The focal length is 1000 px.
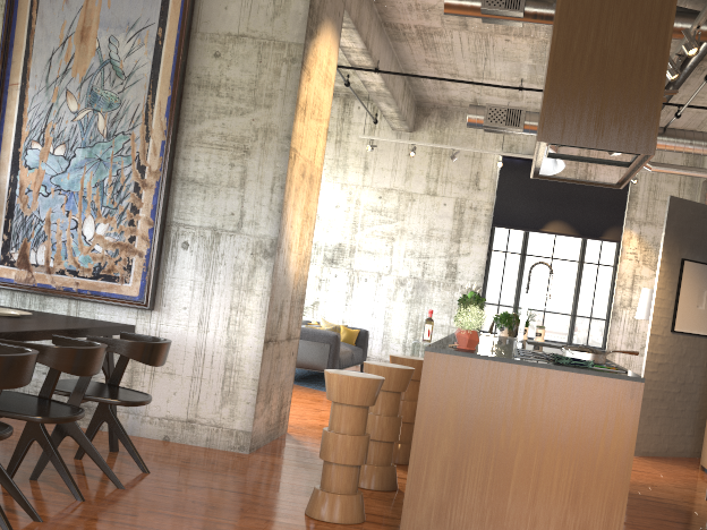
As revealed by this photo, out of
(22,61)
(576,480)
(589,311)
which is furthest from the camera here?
(589,311)

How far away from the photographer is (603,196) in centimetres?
1907

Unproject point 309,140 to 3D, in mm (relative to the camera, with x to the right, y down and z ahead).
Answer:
(-397, -1134, 9321)

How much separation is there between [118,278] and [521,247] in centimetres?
1192

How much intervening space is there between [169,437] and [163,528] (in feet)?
9.50

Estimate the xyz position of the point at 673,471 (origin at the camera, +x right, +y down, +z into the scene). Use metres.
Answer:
(3.54, 2.28, 10.87)

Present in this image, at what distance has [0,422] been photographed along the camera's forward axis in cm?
531

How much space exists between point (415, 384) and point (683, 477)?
352 centimetres

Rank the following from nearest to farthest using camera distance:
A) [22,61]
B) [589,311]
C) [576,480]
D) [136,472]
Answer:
[576,480]
[136,472]
[22,61]
[589,311]

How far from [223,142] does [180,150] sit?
0.38 metres

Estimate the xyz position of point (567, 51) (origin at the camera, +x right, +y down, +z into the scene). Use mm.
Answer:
(1214, -1210, 5738)

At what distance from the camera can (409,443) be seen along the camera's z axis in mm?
9113

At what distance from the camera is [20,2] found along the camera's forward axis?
8946 mm

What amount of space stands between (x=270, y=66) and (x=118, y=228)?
190cm

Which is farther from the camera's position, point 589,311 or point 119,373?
point 589,311

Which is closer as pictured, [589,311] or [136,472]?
[136,472]

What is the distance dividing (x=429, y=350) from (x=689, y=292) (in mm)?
7311

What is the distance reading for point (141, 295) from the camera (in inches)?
342

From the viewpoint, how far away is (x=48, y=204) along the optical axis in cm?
883

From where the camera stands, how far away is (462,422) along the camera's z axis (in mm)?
5676

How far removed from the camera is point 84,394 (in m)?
6.63

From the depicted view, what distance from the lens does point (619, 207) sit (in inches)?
749

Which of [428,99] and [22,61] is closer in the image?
[22,61]
